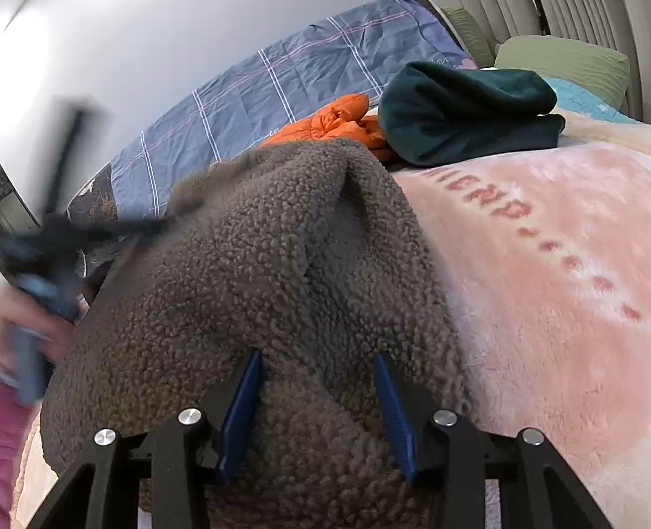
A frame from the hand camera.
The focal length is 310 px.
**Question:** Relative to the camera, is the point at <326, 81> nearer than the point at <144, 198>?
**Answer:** yes

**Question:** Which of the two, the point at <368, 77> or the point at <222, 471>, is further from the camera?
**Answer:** the point at <368, 77>

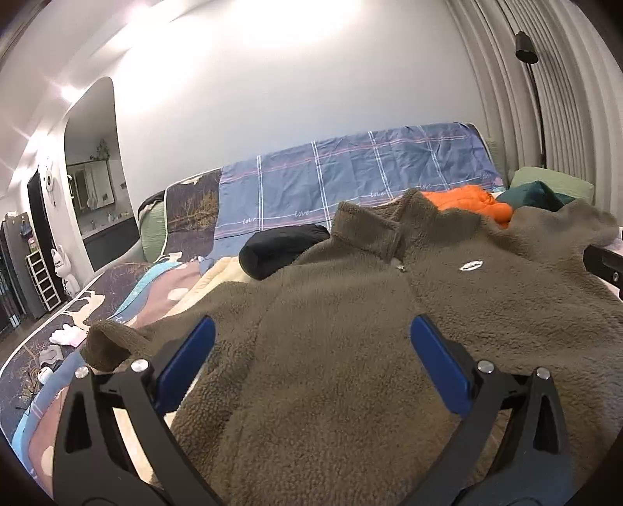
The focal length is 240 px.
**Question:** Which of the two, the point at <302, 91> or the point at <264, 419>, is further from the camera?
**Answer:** the point at <302, 91>

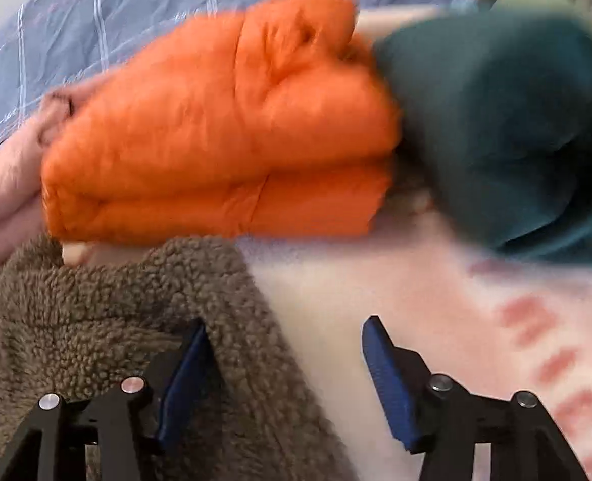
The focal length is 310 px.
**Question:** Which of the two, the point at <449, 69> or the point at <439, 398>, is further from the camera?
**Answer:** the point at <449, 69>

